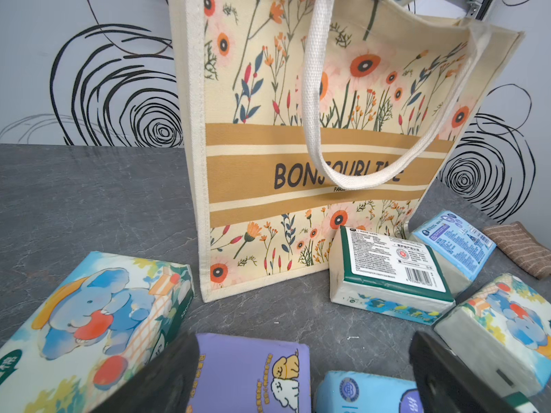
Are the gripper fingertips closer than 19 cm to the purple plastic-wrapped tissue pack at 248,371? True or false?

true

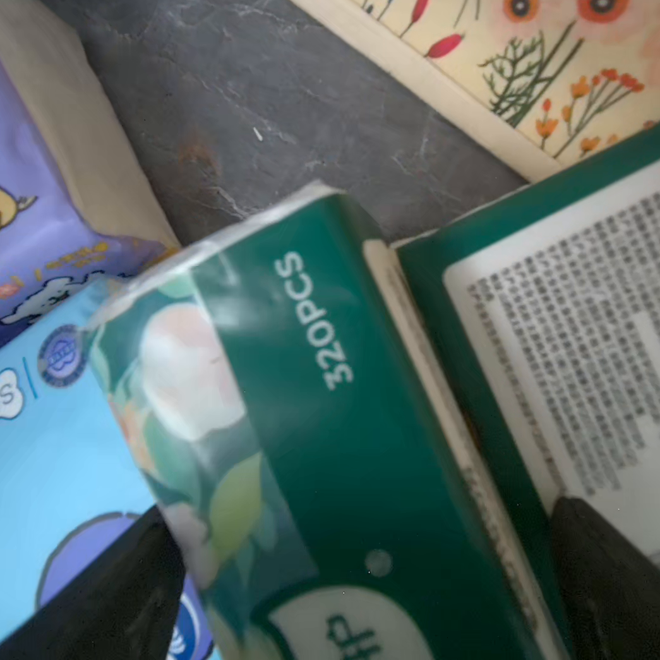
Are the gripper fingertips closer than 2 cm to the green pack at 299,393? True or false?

false

